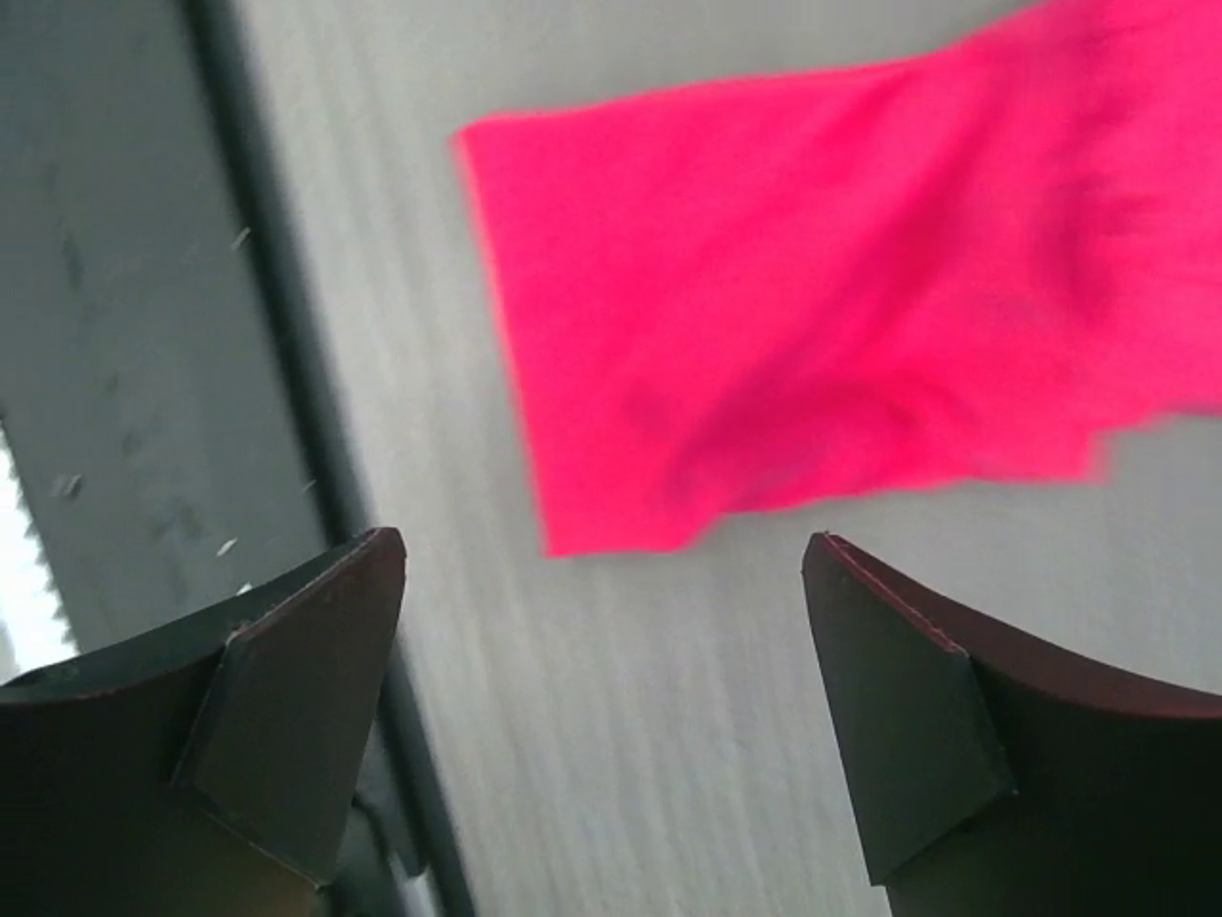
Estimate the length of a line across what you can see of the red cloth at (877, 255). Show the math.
Real size ≈ 14.1 cm
Edge pixels: (839, 70), (926, 486)
Apparent size = sqrt((926 - 839)^2 + (486 - 70)^2) = 425 px
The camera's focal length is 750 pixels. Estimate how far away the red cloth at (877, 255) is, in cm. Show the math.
Distance from the camera = focal length * real size / apparent size = 750 * 14.1 / 425 = 24.9 cm
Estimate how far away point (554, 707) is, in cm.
29.3
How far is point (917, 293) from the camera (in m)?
0.242
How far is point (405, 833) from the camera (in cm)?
30.1
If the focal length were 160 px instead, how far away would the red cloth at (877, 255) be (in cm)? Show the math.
Distance from the camera = focal length * real size / apparent size = 160 * 14.1 / 425 = 5.3 cm
